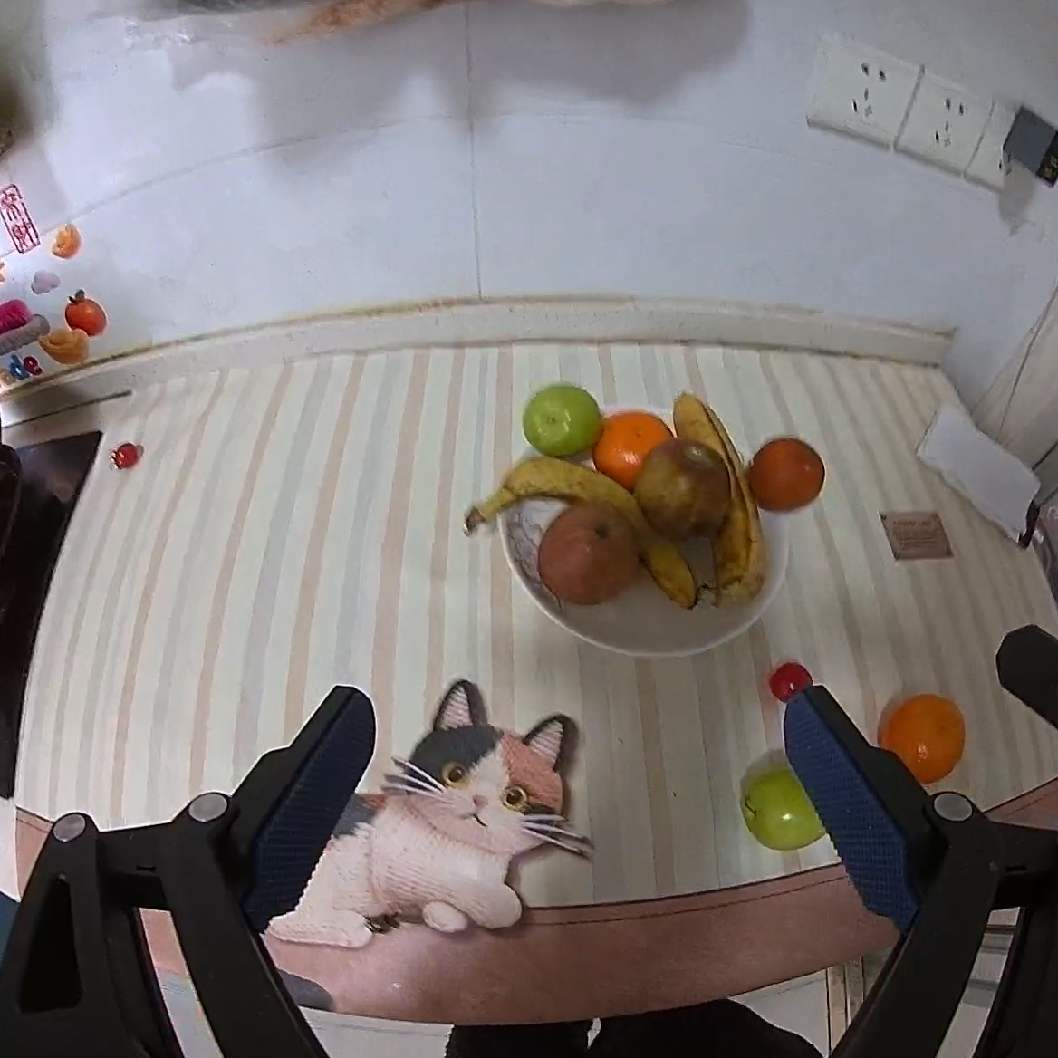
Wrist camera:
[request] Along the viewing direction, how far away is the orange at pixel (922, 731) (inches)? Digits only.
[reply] 12
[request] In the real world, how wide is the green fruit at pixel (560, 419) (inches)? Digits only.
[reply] 2
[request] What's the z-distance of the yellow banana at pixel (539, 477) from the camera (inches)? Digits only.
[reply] 14
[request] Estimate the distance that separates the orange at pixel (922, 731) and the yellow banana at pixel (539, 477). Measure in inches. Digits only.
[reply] 12
